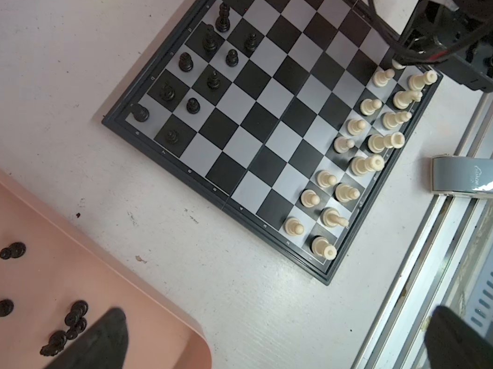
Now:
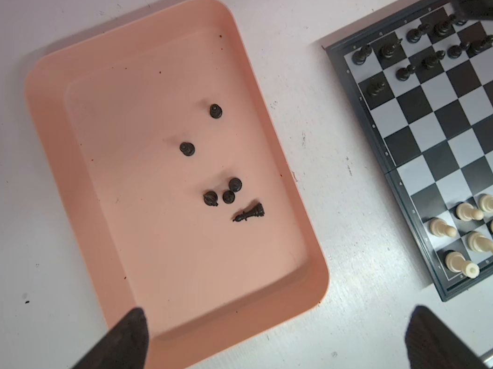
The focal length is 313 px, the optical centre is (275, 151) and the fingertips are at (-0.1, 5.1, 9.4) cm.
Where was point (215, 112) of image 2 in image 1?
[15, 251]
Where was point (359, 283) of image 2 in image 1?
[254, 313]
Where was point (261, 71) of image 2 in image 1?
[46, 180]
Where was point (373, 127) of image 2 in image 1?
[188, 172]
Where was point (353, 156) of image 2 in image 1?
[191, 203]
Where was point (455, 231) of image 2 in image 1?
[307, 221]
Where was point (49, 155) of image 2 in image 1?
out of view
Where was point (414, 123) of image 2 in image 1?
[226, 146]
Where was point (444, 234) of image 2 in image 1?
[297, 231]
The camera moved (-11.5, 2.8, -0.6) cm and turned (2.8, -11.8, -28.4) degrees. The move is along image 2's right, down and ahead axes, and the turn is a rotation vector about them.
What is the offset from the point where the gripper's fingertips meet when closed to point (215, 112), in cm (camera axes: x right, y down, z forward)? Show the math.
Match in image 1: (15, 251)
Lens distortion: small
Without the rotation = (15, 251) rotated by (-2.8, 11.8, 28.4) degrees = (90, 148)
Shift in x = 90 - 215 = -125 px
Pixels from centre = 90 - 275 = -185 px
Depth = (focal length · move right - pixels from centre · move ahead) / shift = (313 · (-11.5) - (-185) · (-0.6)) / (-125) = (-3599.5 - 111) / (-125) = -3710.5 / (-125) = 29.7 cm
Right of the camera ≈ -5.7 cm
Down from the camera ≈ -3.5 cm
From the fingertips = (right, down, depth) - fingertips = (-5.7, -3.5, 29.7) - (-0.1, 5.1, 9.4) = (-5.6, -8.6, 20.3) cm
Is that point where the fingertips would close? no
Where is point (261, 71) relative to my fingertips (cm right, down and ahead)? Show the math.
Match in image 1: (46, 180)
Lens distortion: small
Without the rotation = (46, 180) rotated by (-2.8, 11.8, 28.4) degrees = (140, 106)
Shift in x = 140 - 261 = -121 px
Pixels from centre = 140 - 275 = -135 px
Depth = (focal length · move right - pixels from centre · move ahead) / shift = (313 · (-11.5) - (-135) · (-0.6)) / (-121) = (-3599.5 - 81) / (-121) = -3680.5 / (-121) = 30.4 cm
Right of the camera ≈ -1.4 cm
Down from the camera ≈ -7.2 cm
From the fingertips = (right, down, depth) - fingertips = (-1.4, -7.2, 30.4) - (-0.1, 5.1, 9.4) = (-1.3, -12.3, 21.0) cm
Is that point where the fingertips would close? no
